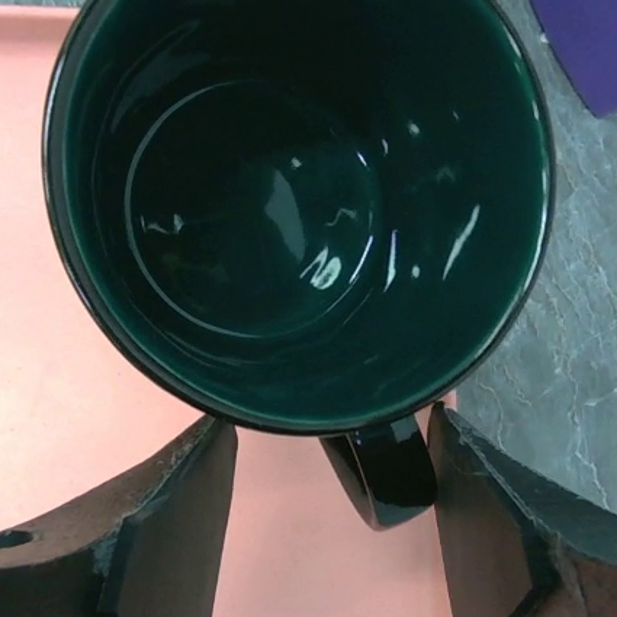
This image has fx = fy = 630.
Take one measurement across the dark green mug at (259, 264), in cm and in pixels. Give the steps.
True span ≈ 8.4 cm
Edges: (66, 264), (539, 264)
Apparent span = 539 − 66 = 473 px
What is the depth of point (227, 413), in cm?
10.7
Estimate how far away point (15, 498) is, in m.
0.179
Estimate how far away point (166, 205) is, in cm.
15.3
